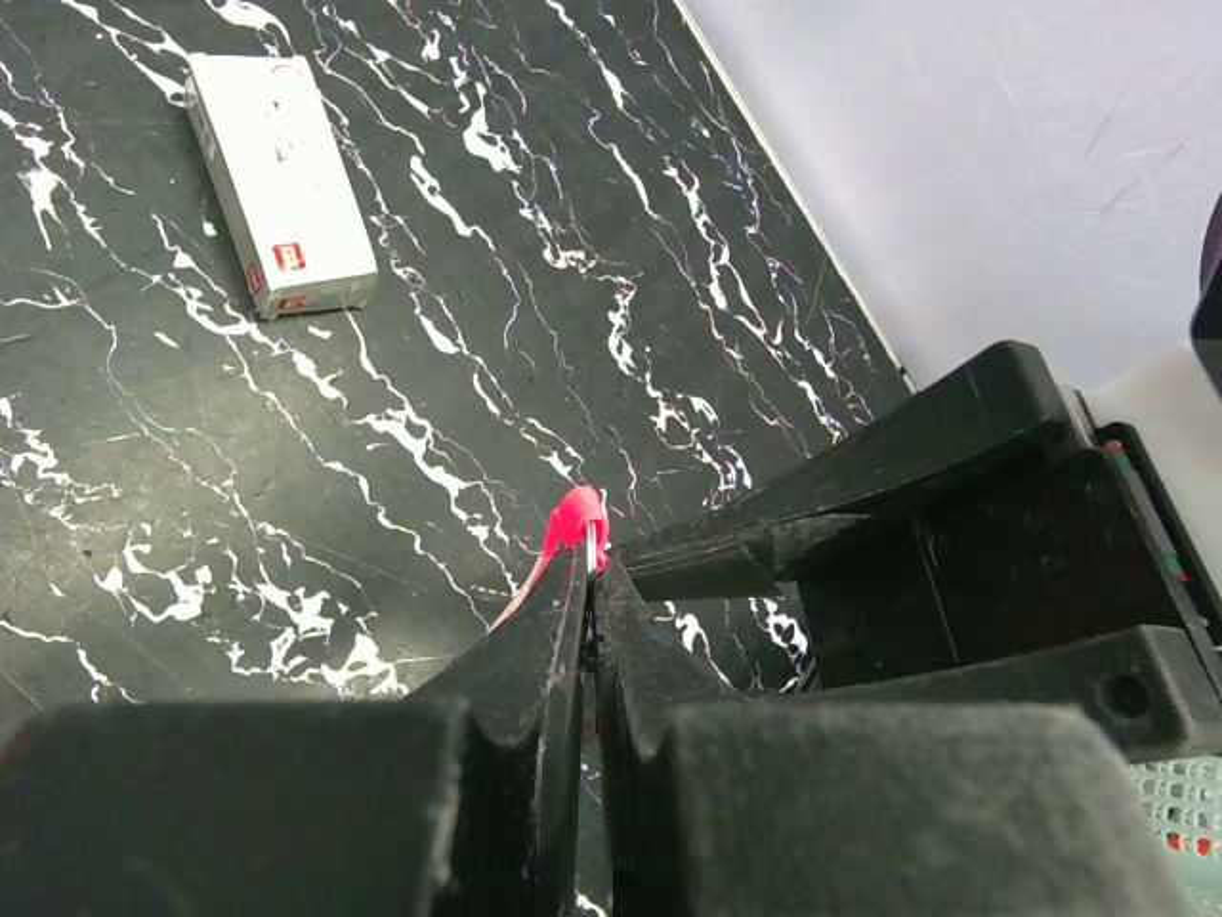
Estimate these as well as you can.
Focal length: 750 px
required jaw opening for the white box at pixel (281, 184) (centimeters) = 6
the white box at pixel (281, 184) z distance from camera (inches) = 13
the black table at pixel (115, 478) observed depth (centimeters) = 32
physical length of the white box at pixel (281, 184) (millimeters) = 119
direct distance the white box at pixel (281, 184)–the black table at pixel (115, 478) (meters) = 0.15
